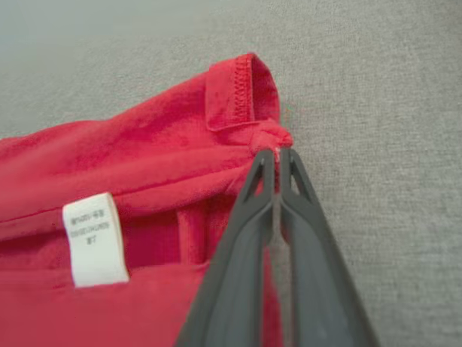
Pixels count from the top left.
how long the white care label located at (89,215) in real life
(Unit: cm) Around 3.2 cm, longest side.
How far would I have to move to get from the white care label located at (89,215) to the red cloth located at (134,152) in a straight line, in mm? 36 mm or so.
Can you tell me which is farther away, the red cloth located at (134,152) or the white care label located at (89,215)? I think the red cloth.
